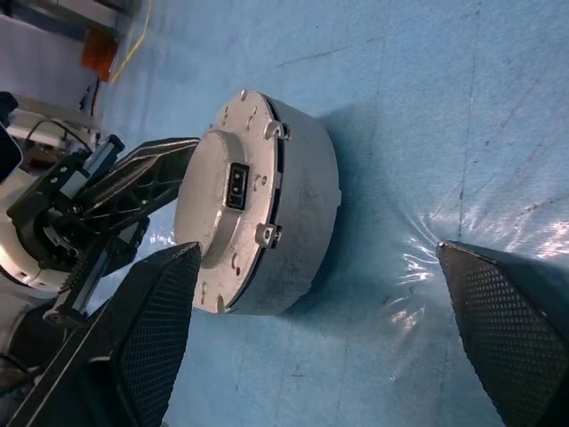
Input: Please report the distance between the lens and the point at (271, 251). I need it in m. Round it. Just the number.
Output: 0.12
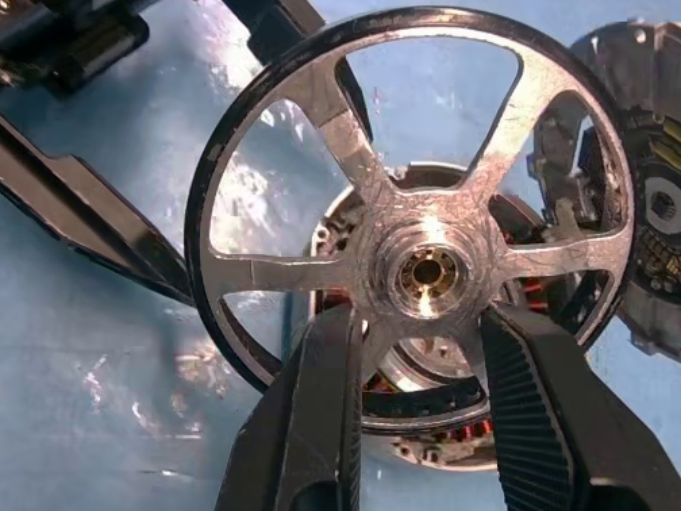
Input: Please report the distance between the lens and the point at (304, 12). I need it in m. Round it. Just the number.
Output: 0.16
